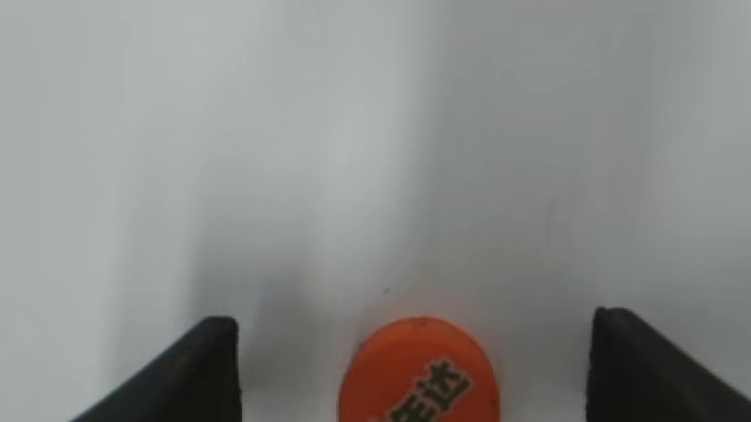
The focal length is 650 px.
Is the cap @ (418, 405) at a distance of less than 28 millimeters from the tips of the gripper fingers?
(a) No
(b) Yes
(b) Yes
